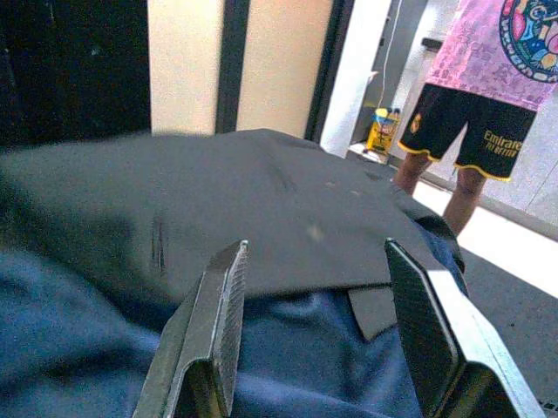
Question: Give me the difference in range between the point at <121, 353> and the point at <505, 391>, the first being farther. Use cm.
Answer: 6 centimetres

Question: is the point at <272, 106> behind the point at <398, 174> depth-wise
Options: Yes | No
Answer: No

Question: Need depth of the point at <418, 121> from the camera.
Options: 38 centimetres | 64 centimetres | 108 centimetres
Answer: 108 centimetres

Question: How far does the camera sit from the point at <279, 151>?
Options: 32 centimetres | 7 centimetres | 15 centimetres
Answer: 32 centimetres

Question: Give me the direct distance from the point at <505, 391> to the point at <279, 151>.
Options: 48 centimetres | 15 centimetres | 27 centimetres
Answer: 27 centimetres

